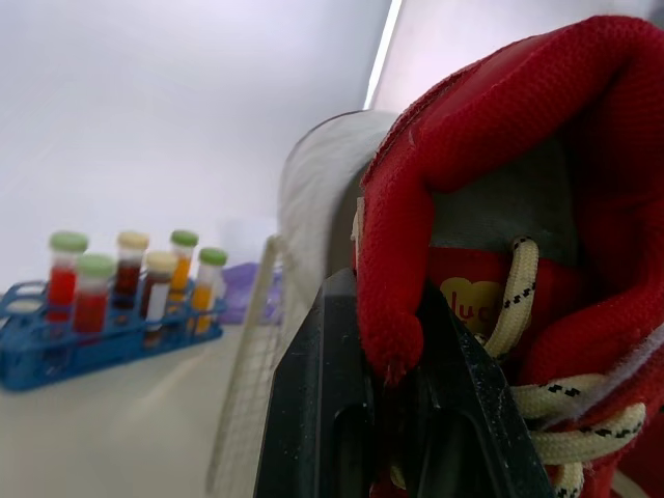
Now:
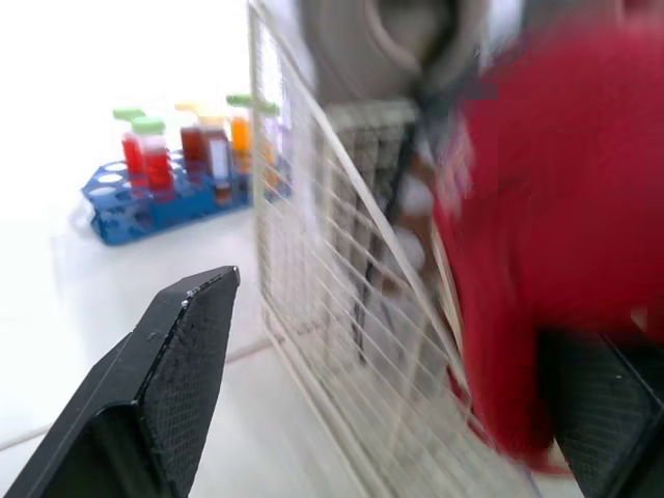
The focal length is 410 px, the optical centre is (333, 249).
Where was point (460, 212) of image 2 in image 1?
moved
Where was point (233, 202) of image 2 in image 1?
[160, 346]
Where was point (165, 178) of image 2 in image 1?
[95, 319]
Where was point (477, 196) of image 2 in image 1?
moved
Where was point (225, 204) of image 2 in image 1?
[151, 348]
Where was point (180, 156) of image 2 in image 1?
[110, 289]
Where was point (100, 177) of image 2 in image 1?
[11, 305]
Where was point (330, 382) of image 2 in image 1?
out of view
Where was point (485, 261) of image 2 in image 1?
moved
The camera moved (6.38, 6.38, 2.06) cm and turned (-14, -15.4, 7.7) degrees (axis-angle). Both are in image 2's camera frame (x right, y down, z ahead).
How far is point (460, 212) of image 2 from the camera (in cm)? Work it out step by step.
Match in image 1: it moved, so can't triangulate
Estimated depth ≈ 7.4 cm
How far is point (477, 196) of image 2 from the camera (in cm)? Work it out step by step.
Match in image 1: it moved, so can't triangulate
Estimated depth ≈ 7.1 cm
